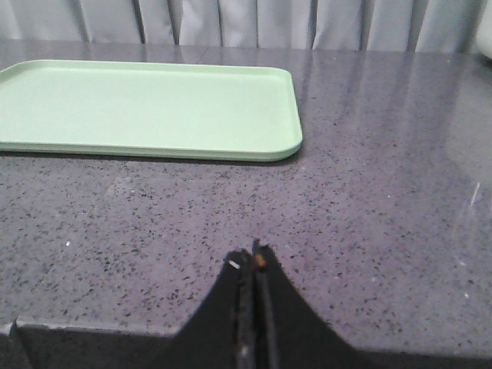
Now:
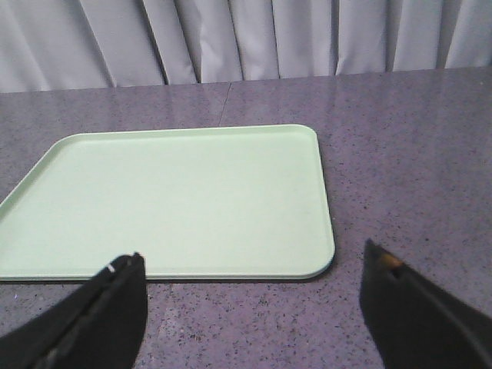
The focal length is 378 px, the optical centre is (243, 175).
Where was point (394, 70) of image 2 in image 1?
[368, 49]
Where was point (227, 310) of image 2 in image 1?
[185, 180]
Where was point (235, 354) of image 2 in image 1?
[189, 208]
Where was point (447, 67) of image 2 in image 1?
[416, 51]
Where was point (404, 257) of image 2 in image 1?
[372, 155]
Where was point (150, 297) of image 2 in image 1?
[100, 168]
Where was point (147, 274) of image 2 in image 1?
[101, 146]
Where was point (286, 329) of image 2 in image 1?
[246, 194]
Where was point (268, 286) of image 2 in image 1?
[231, 167]
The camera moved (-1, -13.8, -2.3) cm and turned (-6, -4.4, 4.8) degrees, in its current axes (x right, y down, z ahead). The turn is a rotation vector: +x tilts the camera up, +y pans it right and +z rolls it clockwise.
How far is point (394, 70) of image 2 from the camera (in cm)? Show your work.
Match in image 1: (368, 49)
Lens distortion: small
With the camera's turn undone = (368, 49) rotated by (6, 4.4, -4.8) degrees = (394, -13)
Shift in y = -13 - 70 = -83 px
Pixels from centre = -13 - 175 = -188 px
Depth = (focal length × move down - pixels from centre × move ahead) / shift = (378 × (-13.8) - (-188) × (-2.3)) / (-83) = (-5216.4 - 432.4) / (-83) = -5648.8 / (-83) = 68.1 cm
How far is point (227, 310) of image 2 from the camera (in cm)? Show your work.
Match in image 1: (185, 180)
Lens distortion: small
With the camera's turn undone = (185, 180) rotated by (6, 4.4, -4.8) degrees = (213, 144)
Shift in y = 144 - 310 = -166 px
Pixels from centre = 144 - 175 = -31 px
Depth = (focal length × move down - pixels from centre × move ahead) / shift = (378 × (-13.8) - (-31) × (-2.3)) / (-166) = (-5216.4 - 71.3) / (-166) = -5287.7 / (-166) = 31.9 cm
